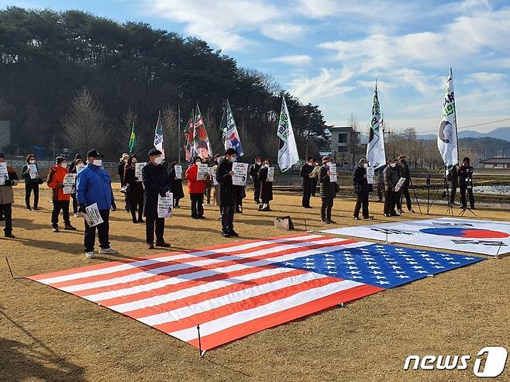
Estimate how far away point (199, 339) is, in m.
4.45
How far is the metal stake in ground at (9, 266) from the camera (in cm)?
753.9
